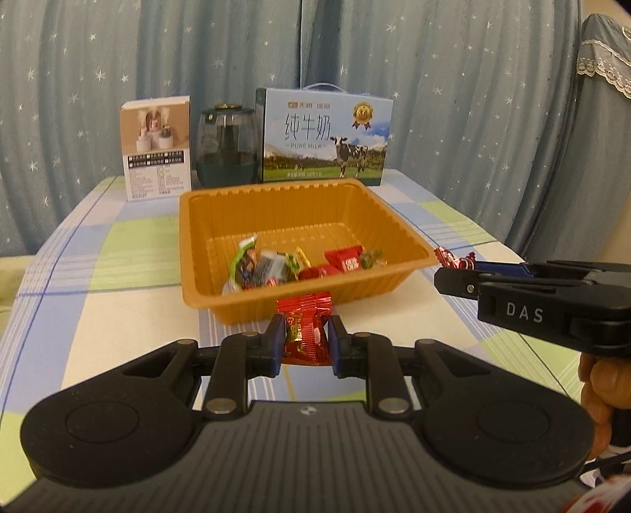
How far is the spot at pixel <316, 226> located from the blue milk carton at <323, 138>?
21.5 centimetres
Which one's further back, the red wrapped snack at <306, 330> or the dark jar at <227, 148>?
The dark jar
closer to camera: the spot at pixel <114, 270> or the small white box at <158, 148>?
The spot at pixel <114, 270>
